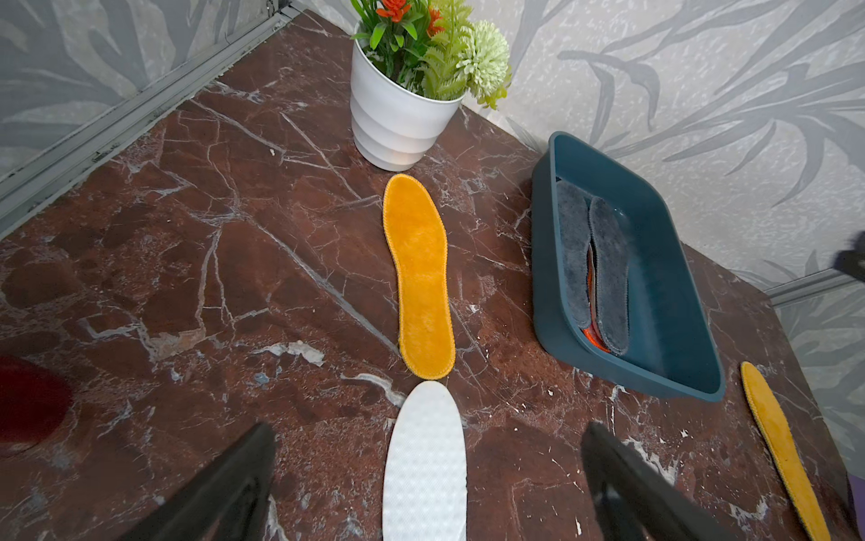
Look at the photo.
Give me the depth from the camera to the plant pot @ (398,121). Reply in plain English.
Its depth is about 0.315 m.
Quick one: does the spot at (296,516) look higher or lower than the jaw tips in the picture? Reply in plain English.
The spot at (296,516) is lower in the picture.
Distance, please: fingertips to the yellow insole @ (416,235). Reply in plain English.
0.276 m.
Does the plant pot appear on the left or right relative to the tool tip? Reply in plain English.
Confirmed: left.
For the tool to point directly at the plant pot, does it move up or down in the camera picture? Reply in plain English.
Head up to aim at the plant pot.
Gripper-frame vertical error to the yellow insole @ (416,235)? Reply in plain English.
It's 0.040 m down in the gripper's frame.
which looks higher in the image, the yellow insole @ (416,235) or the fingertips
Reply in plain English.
The yellow insole @ (416,235) is higher in the image.
